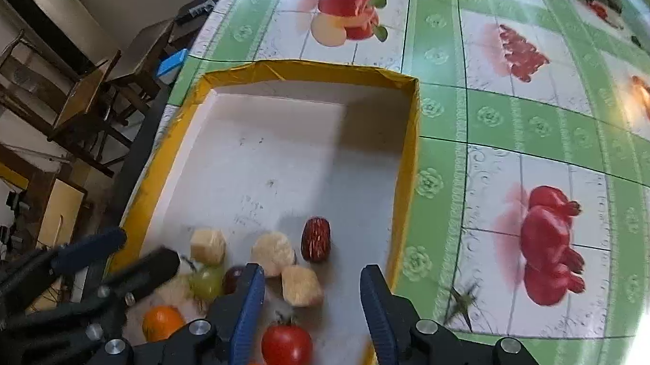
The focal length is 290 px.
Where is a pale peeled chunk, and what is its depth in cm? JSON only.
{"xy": [272, 250], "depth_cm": 18.9}
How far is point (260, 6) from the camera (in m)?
0.28
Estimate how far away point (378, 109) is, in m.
0.22
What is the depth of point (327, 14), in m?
0.26
